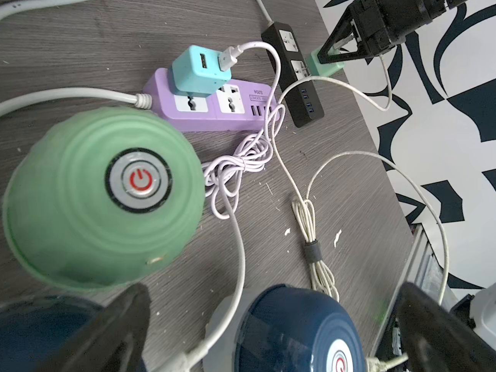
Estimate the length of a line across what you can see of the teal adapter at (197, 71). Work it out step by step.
Real size ≈ 5.2 cm
Edge pixels: (171, 68), (230, 75)
Size in the image = sqrt((230 - 171)^2 + (75 - 68)^2) = 59 px
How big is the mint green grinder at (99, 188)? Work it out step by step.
Real size ≈ 7.4 cm
Edge pixels: (83, 112), (121, 283)
Size in the image = sqrt((121 - 83)^2 + (283 - 112)^2) = 175 px
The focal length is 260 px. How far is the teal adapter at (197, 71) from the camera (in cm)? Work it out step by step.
Depth = focal length * real size / size in the image = 260 * 5.2 / 59 = 22.9 cm
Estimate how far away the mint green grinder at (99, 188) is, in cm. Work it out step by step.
Depth = focal length * real size / size in the image = 260 * 7.4 / 175 = 11.0 cm
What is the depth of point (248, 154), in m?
0.319
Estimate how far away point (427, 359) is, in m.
0.080
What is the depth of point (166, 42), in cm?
28.9
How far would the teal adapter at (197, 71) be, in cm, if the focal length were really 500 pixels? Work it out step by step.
Depth = focal length * real size / size in the image = 500 * 5.2 / 59 = 44.1 cm
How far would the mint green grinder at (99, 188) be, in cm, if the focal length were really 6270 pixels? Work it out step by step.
Depth = focal length * real size / size in the image = 6270 * 7.4 / 175 = 265.1 cm
